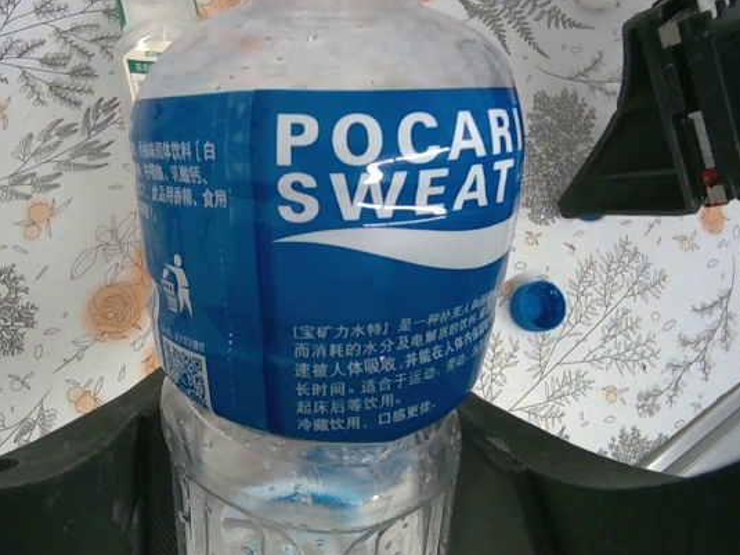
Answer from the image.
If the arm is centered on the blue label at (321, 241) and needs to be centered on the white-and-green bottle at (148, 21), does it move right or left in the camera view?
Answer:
left
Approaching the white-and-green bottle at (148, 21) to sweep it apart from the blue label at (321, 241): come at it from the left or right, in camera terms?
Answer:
right
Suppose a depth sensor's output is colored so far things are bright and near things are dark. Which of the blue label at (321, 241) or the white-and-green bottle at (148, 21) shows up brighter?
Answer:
the white-and-green bottle
